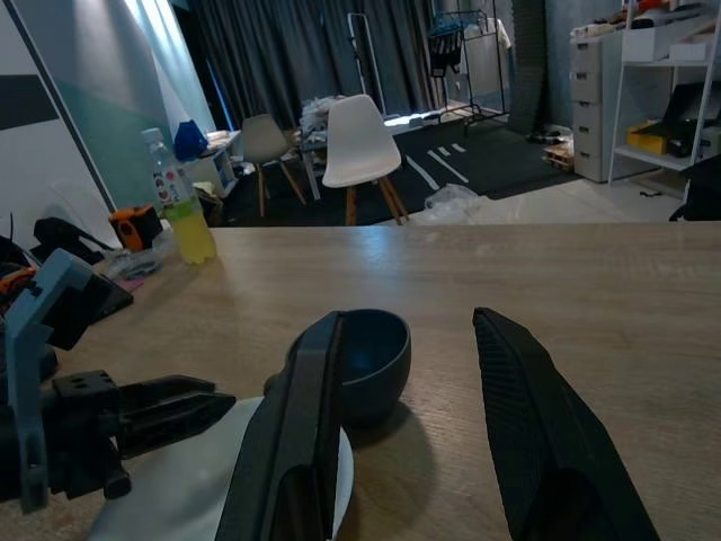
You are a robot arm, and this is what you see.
Operator: Pixel (162, 298) is how far from pixel (534, 519)? [centimetres] A rough figure will do. Write numbers in words.
Robot: Sixty-four centimetres
Operator: Does pixel (611, 290) appear deeper in the image than pixel (171, 186)?
Robot: No
Operator: Tell me how far it is between pixel (132, 455) and pixel (171, 186). [centimetres] A rough figure will do. Write numbers in words.
Robot: Fifty-one centimetres
